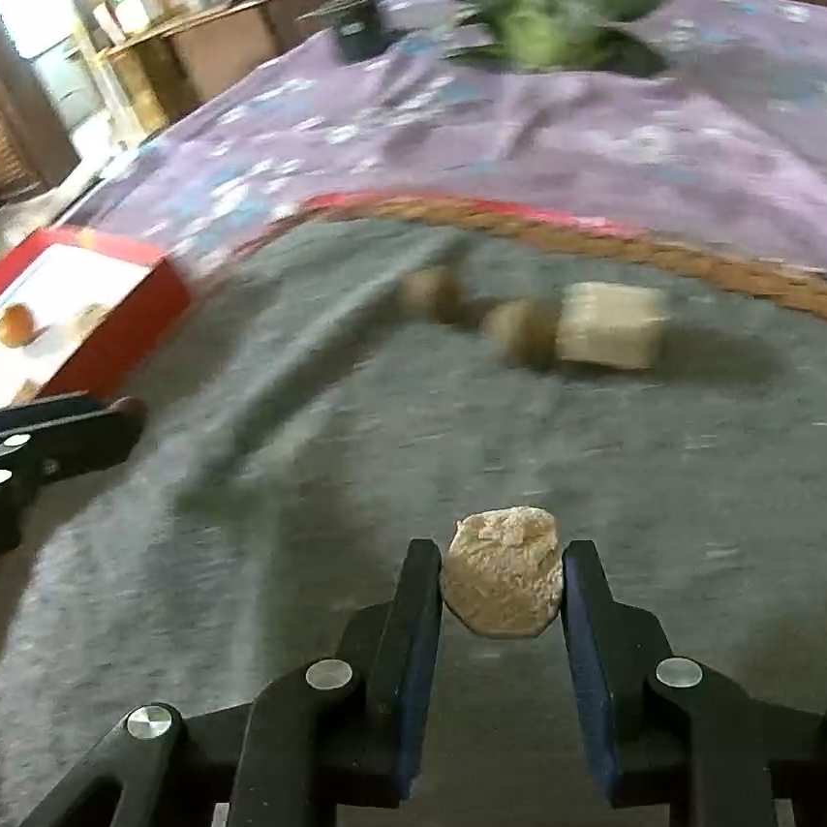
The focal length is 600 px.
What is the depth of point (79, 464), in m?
0.15
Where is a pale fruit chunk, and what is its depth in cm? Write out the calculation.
Pixel: (503, 575)
Edge pixels: (501, 509), (501, 636)
Size in the image = 636 - 509 = 127 px
Real size ≈ 2.5 cm
Distance = focal length · real size / size in the image = 600 · 2.5 / 127 = 11.8 cm
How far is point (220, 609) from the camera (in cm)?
17.0
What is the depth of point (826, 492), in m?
0.16
